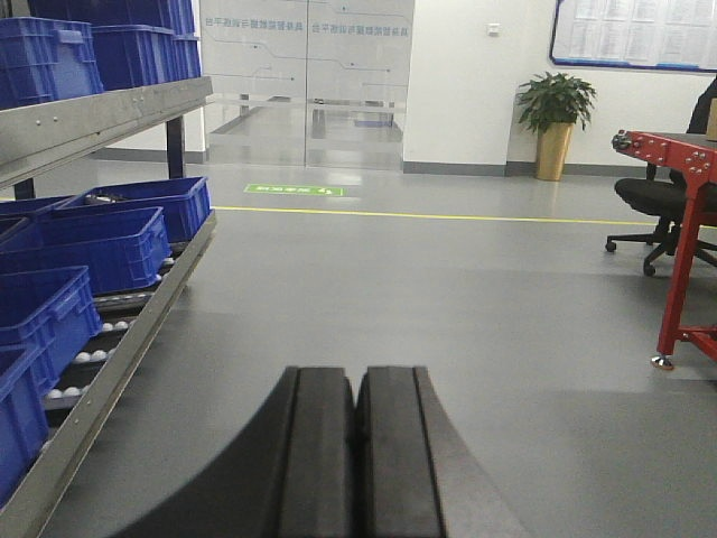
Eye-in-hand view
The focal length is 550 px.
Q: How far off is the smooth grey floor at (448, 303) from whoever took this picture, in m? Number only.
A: 2.41
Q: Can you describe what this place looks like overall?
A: It's a clean, bright indoor workspace with a smooth grey floor and a metal rack of blue plastic bins on the left. On the right there's a red-framed table or bench with a black wheeled chair, and a potted plant stands by the white wall at the back. Two dark gripper fingers poke up from the bottom of the view.
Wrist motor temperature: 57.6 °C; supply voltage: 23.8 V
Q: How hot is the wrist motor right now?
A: 57.6 °C
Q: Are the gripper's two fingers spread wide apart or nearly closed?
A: Nearly closed
